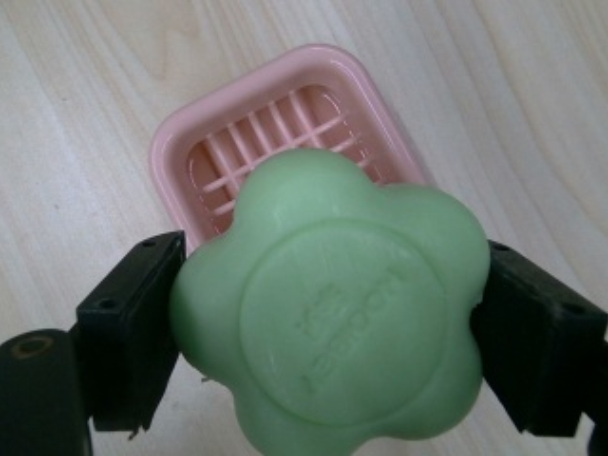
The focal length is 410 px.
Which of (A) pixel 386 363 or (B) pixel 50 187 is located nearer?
(A) pixel 386 363

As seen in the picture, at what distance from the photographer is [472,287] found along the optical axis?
81 millimetres

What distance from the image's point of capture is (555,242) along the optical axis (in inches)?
7.17

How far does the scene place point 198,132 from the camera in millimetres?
144

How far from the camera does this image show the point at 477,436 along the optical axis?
180 millimetres

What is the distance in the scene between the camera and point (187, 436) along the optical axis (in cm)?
17.2

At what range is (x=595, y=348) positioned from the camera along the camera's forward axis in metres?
0.07

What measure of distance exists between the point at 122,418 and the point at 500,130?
0.582 ft

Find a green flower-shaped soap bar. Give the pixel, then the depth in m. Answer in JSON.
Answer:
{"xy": [329, 304], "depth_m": 0.071}

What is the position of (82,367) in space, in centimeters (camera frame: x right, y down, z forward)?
(-3.6, 2.3, 6.4)

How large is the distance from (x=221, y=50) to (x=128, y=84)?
43 mm

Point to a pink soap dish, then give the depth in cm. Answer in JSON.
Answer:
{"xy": [255, 114], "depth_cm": 15.1}

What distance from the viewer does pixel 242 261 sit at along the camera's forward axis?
2.85 inches

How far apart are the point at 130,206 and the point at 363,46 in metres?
0.12

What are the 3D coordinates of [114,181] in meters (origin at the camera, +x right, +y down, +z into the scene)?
(-0.082, -0.020, 0.173)

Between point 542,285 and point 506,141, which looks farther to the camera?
point 506,141

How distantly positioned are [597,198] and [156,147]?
181mm

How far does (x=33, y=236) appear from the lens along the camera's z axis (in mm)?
170

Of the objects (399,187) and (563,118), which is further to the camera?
(563,118)
